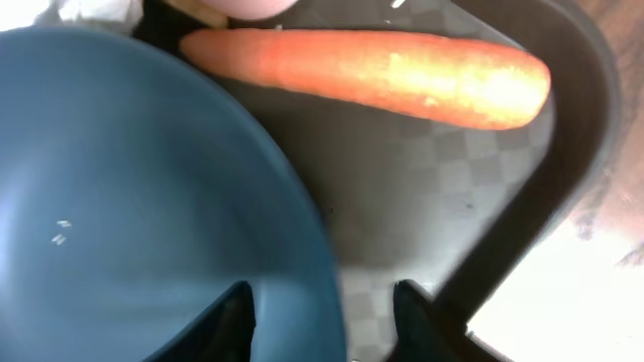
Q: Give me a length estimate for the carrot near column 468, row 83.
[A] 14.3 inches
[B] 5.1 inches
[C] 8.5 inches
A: B
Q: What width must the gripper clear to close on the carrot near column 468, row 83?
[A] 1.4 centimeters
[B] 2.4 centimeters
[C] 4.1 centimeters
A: B
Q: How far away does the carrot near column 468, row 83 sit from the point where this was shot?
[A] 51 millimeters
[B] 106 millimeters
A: B
